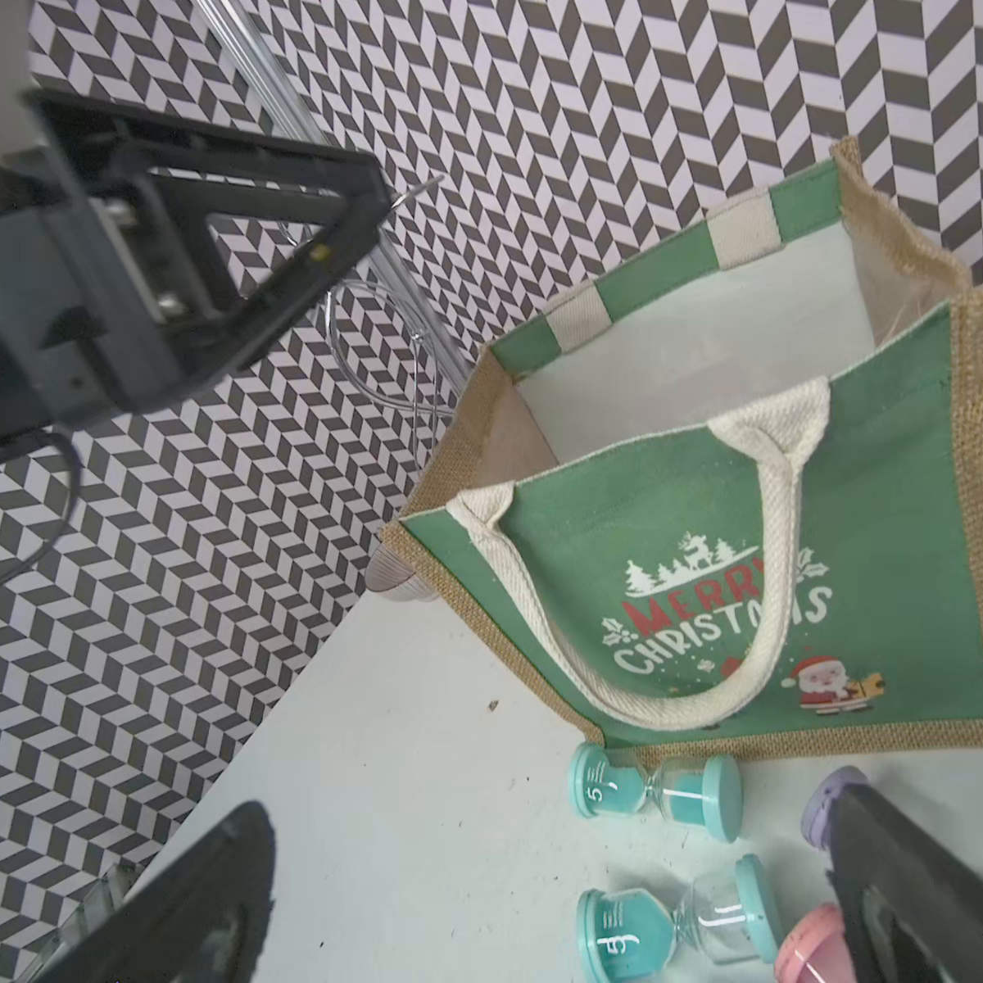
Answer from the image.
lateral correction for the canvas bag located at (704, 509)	2.8 inches to the right
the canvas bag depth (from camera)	8.7 inches
